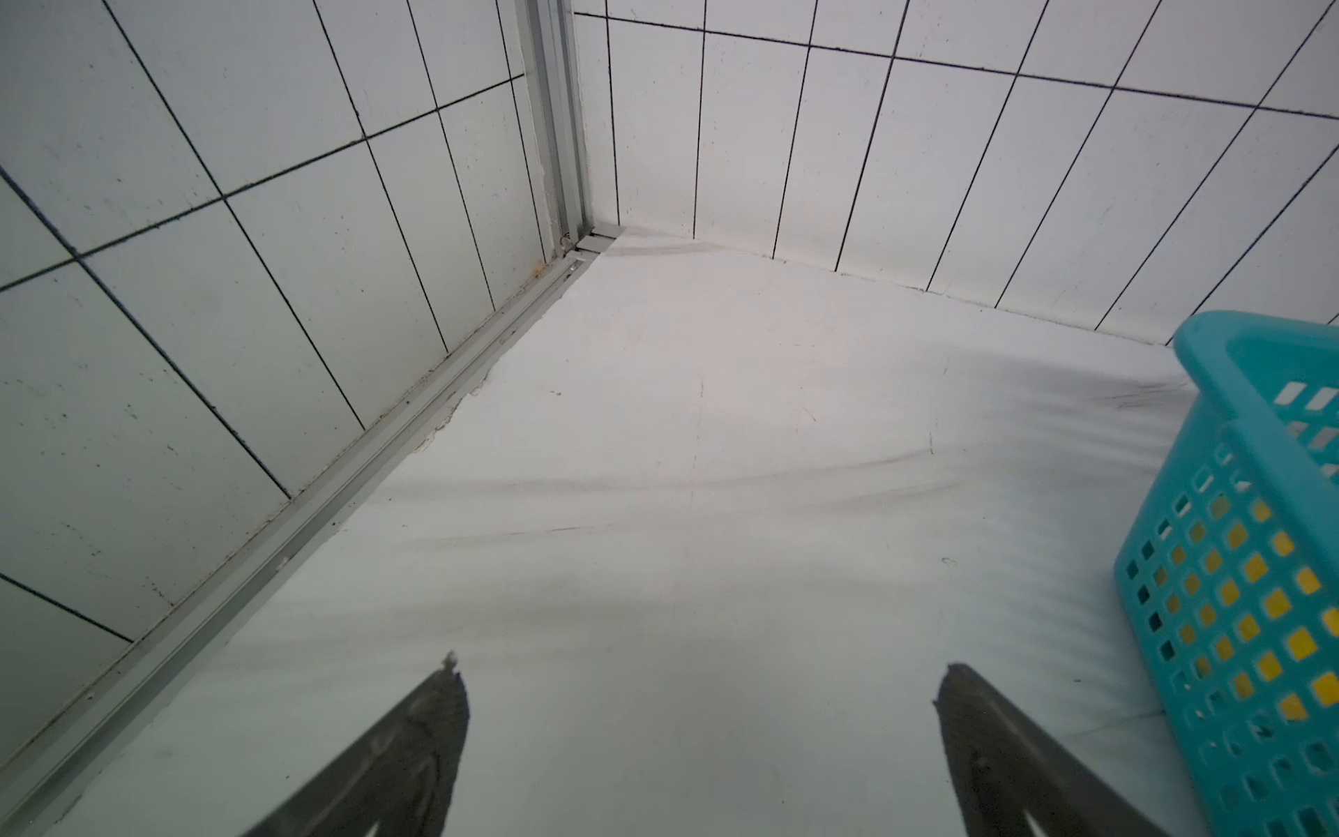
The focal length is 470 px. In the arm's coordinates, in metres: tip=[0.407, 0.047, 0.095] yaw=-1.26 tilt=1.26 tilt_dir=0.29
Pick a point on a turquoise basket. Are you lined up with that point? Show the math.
Turquoise basket: pixel (1229, 553)
Spot straight below the gripper: (669, 775)
Gap right in the picture ~ 0.179 m
Gap up in the picture ~ 0.047 m
Picture right, in the arm's axes = (cos(yaw), sin(yaw)) = (cos(-1.26), sin(-1.26)) = (0.306, -0.952)
Picture up, in the arm's axes = (-sin(yaw), cos(yaw)) = (0.952, 0.306)
Move = gap right * picture right + gap up * picture up = 0.179 * (0.306, -0.952) + 0.047 * (0.952, 0.306) = (0.100, -0.156) m
Goal = tip + move = (0.407, 0.047) + (0.100, -0.156) = (0.507, -0.109) m
Length of the move = sqrt(0.100**2 + (-0.156)**2) = 0.185 m
Lined up (within 0.02 m)? 0.185 >= 0.02, so no
